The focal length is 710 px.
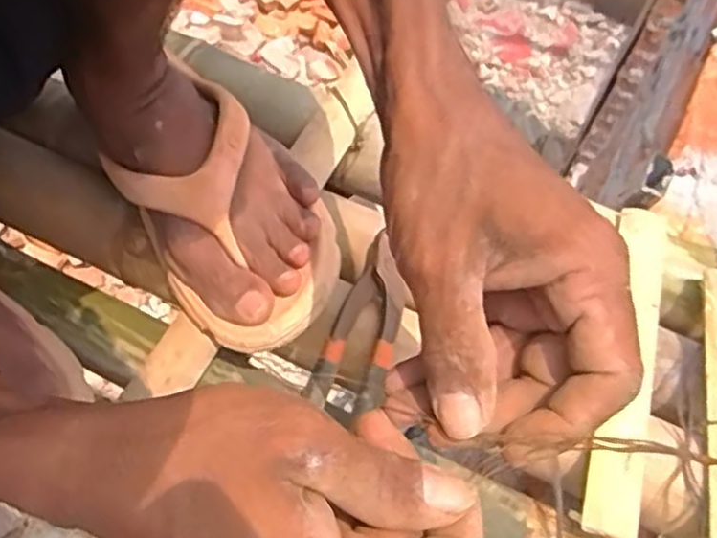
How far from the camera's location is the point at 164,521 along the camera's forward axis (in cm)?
20.7

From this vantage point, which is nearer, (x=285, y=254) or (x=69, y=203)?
(x=285, y=254)

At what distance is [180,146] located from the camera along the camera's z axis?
424mm

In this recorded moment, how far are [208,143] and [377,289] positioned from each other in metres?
0.140

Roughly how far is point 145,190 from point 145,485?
246 mm

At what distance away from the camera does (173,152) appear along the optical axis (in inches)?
16.54

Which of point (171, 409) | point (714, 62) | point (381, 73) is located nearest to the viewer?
point (171, 409)

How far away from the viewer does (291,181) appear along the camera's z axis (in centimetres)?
44.9

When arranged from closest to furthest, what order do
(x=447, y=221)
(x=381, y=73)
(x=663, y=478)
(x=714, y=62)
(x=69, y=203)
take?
(x=447, y=221)
(x=381, y=73)
(x=663, y=478)
(x=69, y=203)
(x=714, y=62)

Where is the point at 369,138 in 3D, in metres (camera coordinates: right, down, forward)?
(0.007, -0.093, 0.516)

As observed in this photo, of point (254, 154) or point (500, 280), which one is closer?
point (500, 280)

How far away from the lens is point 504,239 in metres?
0.246

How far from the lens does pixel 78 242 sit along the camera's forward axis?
491 mm

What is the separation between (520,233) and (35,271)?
36.2cm

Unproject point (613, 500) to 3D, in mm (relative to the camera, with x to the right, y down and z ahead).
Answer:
(138, 126, 396)

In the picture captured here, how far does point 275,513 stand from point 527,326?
122 mm

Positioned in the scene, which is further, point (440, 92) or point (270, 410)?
point (440, 92)

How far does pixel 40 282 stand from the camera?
47.2cm

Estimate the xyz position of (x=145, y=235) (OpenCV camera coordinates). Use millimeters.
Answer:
(-143, -22, 472)

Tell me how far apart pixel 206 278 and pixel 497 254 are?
0.215m

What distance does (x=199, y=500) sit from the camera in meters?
0.206

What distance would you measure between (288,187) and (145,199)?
0.088 m

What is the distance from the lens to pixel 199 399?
8.80 inches
